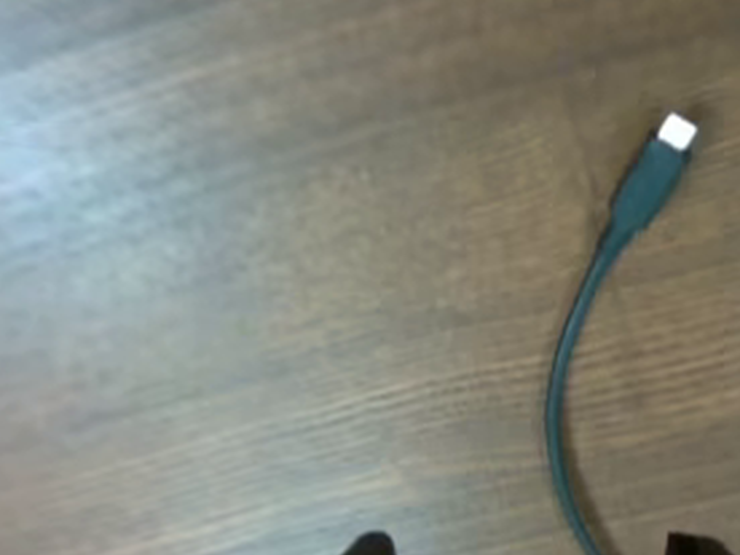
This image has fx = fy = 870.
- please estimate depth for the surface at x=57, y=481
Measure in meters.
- around 0.292 meters
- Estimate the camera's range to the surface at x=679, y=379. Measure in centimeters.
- around 23.5 centimeters
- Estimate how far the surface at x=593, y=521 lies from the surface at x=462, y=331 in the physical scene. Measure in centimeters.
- around 7.3 centimeters
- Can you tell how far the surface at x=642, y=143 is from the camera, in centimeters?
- around 21.5 centimeters
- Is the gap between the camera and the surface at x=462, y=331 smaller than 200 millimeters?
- no
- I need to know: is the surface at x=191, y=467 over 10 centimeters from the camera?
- yes
